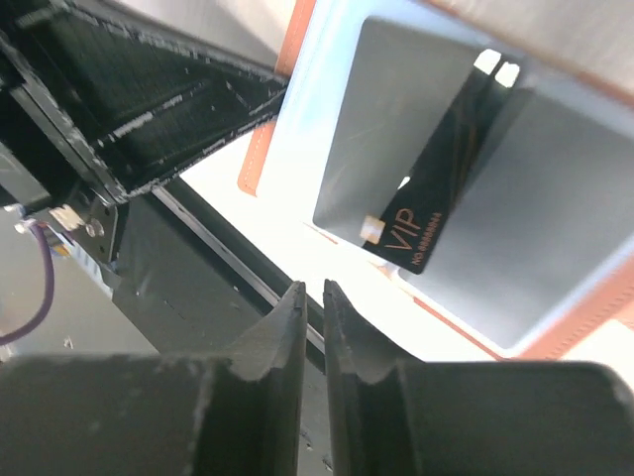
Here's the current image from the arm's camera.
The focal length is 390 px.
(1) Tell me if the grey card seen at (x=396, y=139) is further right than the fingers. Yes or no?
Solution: Yes.
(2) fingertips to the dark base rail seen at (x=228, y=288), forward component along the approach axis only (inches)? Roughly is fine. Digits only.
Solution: 2
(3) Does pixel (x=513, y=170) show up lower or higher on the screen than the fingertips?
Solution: Higher.
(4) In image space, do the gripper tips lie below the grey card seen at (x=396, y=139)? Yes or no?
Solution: Yes.
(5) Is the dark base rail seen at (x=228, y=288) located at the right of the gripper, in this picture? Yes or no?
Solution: No.
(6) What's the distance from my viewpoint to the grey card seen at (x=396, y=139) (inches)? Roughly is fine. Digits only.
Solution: 6
